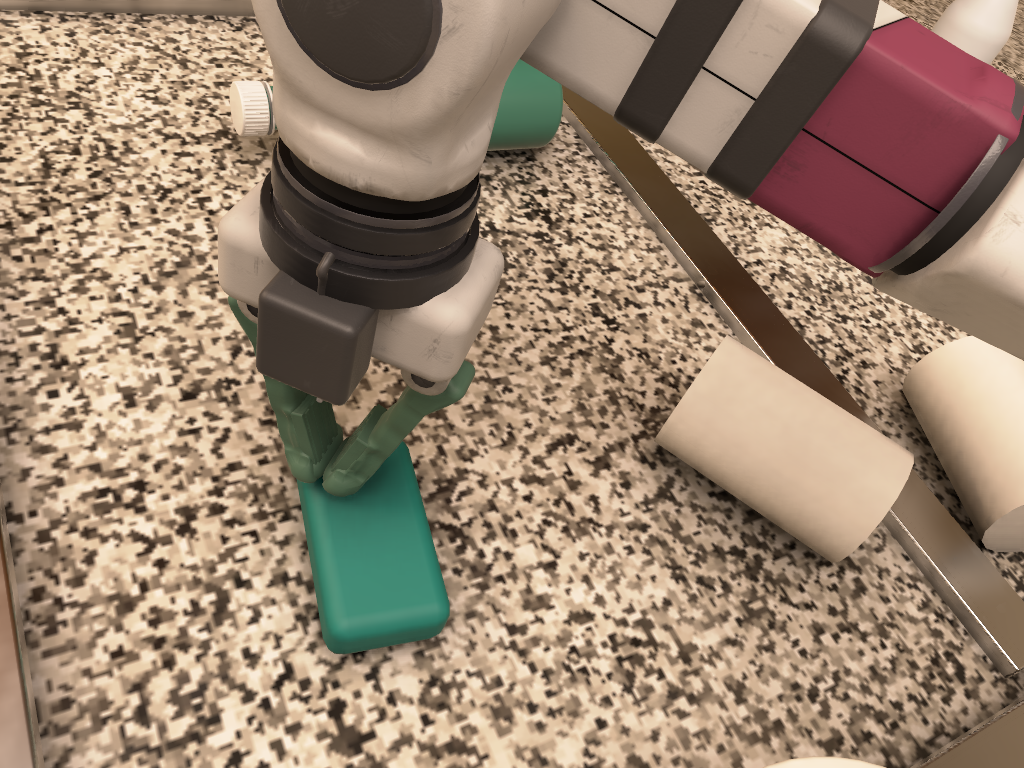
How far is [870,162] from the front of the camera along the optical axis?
0.770ft

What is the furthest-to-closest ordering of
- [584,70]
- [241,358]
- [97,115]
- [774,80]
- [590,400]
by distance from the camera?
[97,115] > [590,400] > [241,358] > [584,70] > [774,80]

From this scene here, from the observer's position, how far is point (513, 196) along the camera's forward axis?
58.0 cm

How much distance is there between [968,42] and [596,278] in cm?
44.6

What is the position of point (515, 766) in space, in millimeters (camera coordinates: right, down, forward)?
(1, 153, 332)

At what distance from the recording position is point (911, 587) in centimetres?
44.8

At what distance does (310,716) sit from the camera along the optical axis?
324 millimetres

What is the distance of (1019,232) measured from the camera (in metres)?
0.215

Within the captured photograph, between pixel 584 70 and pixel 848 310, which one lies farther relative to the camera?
pixel 848 310

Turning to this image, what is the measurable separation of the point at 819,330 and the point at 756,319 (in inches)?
2.33

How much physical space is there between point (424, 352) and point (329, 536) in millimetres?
118

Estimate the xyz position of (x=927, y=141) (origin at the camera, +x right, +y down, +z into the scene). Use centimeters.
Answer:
(11.3, -6.6, 22.6)

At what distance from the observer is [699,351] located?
527 mm

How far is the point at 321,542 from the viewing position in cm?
34.6

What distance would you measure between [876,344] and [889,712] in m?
0.274

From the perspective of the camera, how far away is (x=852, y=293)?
2.022 ft

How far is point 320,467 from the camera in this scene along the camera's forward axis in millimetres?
354

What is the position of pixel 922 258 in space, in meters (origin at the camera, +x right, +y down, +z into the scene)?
(0.118, -0.036, 0.239)

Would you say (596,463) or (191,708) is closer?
(191,708)

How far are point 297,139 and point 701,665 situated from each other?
0.292 meters

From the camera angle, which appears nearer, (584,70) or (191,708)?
(584,70)

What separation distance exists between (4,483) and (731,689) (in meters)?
0.331

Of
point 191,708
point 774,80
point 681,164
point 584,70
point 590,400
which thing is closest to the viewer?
point 774,80
